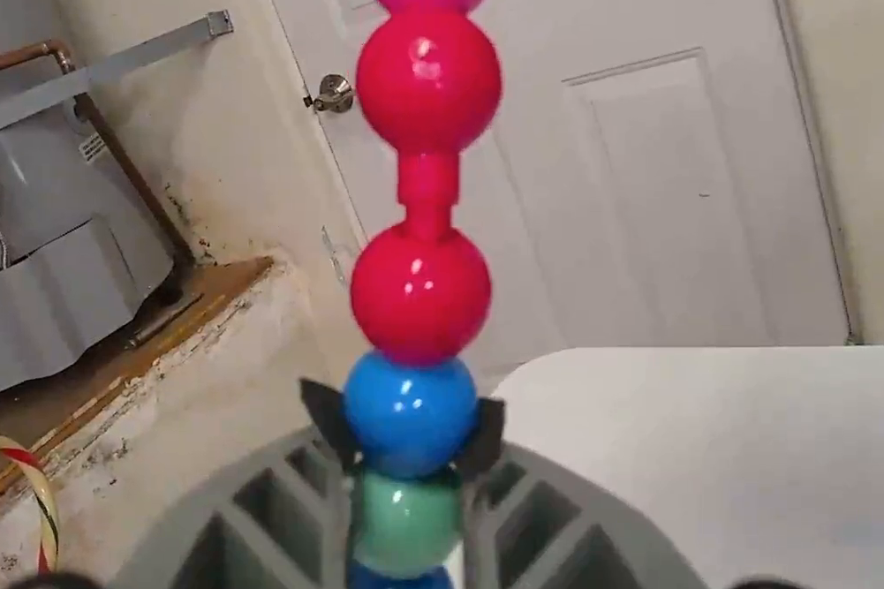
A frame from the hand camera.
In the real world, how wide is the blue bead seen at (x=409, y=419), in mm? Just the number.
19
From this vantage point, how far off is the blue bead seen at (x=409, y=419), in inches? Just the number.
4.7
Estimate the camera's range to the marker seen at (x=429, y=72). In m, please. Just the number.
0.114
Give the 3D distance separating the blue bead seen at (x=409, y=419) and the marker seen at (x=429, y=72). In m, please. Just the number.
0.048
